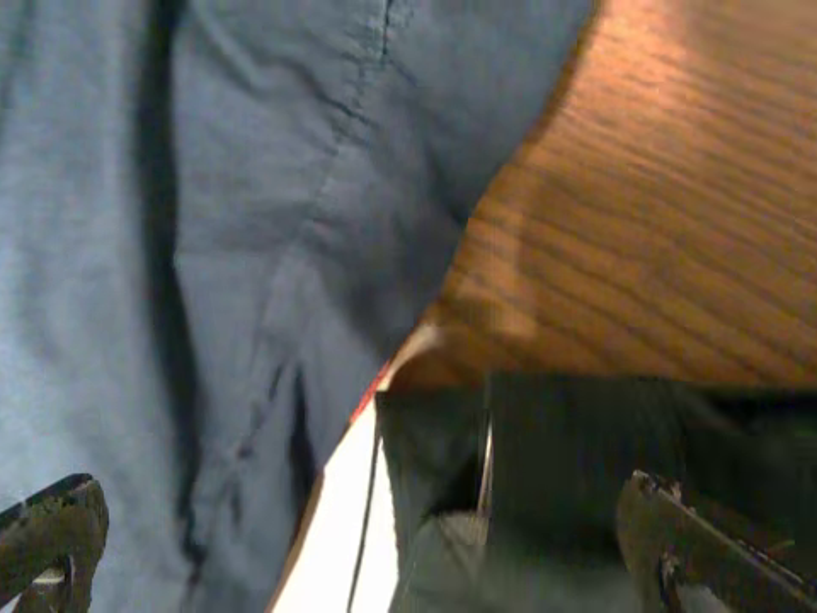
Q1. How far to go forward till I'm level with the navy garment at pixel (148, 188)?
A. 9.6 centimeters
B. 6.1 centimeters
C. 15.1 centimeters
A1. A

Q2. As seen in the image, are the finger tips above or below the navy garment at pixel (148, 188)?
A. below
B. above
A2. A

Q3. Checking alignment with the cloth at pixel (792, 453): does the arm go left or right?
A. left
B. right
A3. B

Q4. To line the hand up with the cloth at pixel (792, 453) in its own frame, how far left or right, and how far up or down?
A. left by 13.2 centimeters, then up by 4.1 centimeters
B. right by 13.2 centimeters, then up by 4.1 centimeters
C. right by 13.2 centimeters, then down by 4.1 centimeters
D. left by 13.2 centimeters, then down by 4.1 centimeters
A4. C

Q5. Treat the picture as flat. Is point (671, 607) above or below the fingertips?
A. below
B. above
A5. A

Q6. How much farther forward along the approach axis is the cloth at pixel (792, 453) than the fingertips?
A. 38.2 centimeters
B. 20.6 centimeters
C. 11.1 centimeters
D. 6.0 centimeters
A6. D

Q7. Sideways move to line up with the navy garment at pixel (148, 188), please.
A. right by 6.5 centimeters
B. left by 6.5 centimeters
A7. B

